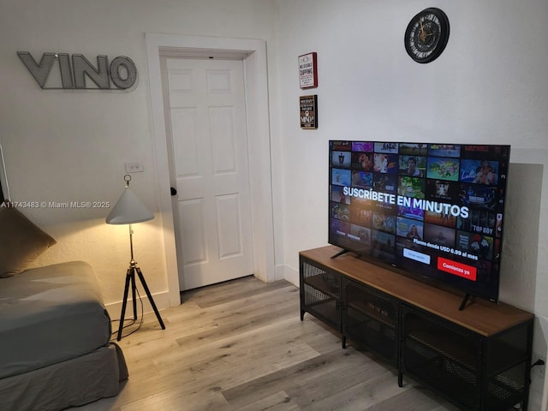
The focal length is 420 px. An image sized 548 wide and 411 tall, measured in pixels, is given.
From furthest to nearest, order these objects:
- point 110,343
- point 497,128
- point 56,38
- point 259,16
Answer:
point 259,16 > point 56,38 > point 110,343 > point 497,128

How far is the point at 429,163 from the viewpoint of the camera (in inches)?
87.7

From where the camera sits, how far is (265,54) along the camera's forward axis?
372 cm

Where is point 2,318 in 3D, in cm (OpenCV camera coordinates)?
(-137, 57, 213)

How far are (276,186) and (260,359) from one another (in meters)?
1.71

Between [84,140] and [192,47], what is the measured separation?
1.13 meters

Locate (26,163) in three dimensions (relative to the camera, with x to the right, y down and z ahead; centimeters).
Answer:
(-174, -30, 297)

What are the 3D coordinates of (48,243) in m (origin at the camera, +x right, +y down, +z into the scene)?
(-1.58, 0.27, 2.95)

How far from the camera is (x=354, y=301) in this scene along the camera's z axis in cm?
267

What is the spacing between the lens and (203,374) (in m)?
2.60

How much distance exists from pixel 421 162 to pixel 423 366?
3.57 ft

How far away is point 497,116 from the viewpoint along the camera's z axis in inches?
81.9

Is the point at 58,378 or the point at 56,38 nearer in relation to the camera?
the point at 58,378

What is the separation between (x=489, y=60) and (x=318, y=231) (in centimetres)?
187

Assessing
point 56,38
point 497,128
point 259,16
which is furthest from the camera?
point 259,16

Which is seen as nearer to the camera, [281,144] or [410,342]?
[410,342]

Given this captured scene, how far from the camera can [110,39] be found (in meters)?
3.11

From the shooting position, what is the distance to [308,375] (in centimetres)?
254

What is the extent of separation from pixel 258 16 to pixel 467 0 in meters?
1.97

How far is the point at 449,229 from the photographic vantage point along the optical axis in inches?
85.2

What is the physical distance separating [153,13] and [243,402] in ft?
9.23

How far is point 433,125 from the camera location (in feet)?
7.96

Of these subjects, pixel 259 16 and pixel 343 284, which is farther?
pixel 259 16
